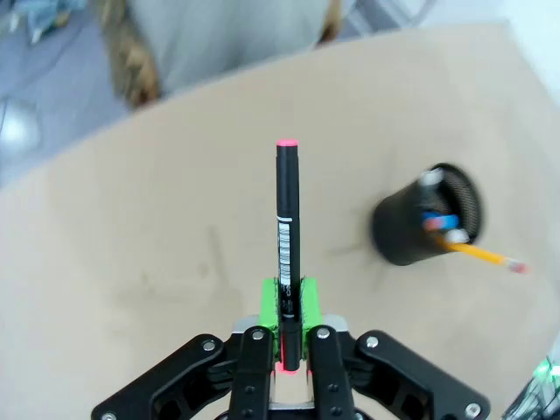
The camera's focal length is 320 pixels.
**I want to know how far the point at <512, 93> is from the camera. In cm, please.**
About 46.8 centimetres.

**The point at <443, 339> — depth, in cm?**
About 32.1 centimetres.

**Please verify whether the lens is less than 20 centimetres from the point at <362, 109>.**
No.

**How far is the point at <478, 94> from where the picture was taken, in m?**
About 0.438 metres.

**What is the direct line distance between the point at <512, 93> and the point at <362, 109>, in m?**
About 0.375 metres.

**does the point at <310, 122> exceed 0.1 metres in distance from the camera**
Yes.

